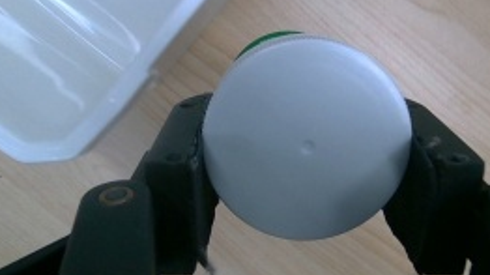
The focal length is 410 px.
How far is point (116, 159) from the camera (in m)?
0.269
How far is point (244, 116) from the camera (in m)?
0.082
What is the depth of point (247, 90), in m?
0.081
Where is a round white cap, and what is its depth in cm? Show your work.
Pixel: (309, 130)
Endpoints: (216, 94), (397, 184)
Size in pixels = √((397 − 216)² + (184 − 94)²) = 202 px
True size ≈ 4.2 cm
Distance from the camera = focal length × true size ÷ size in pixels = 410 × 4.2 ÷ 202 = 8.5 cm
